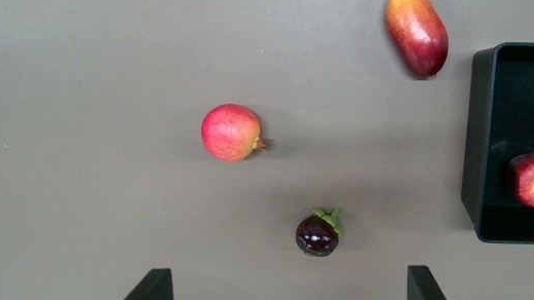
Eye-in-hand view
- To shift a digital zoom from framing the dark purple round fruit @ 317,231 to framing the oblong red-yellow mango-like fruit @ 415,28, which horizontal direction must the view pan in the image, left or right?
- right
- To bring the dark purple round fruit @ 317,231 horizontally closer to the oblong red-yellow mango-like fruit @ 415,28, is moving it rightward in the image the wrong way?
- no
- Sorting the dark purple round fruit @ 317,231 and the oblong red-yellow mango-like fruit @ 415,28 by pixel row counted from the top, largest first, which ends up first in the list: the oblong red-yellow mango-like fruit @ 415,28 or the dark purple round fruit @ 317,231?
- the dark purple round fruit
